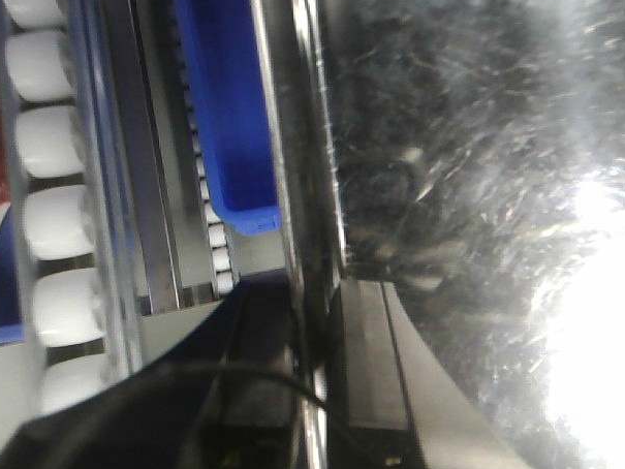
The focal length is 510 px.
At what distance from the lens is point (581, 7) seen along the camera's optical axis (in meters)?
0.158

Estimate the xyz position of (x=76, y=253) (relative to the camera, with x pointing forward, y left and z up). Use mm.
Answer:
(212, 97, -8)

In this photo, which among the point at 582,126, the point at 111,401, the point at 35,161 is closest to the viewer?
the point at 111,401

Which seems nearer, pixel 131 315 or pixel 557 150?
pixel 557 150

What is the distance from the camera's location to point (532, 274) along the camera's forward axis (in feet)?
0.523

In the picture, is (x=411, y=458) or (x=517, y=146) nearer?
(x=411, y=458)

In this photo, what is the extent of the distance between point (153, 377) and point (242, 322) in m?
0.026

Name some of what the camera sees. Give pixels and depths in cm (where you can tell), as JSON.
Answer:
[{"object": "silver tray", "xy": [481, 149], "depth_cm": 15.6}, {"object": "blue bin", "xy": [228, 107]}]

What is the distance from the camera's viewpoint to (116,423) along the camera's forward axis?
0.206 ft

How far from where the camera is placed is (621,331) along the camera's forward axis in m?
0.167

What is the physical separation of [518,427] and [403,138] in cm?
9.5

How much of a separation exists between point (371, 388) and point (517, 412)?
0.099m

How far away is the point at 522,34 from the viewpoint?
15.5 centimetres

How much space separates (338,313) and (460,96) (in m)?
0.082

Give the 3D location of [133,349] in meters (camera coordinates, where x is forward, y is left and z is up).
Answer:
(0.219, 0.075, -0.048)

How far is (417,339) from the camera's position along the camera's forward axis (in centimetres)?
10.0

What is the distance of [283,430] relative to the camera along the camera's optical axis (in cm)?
8.1

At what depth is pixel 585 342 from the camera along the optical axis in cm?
16.4
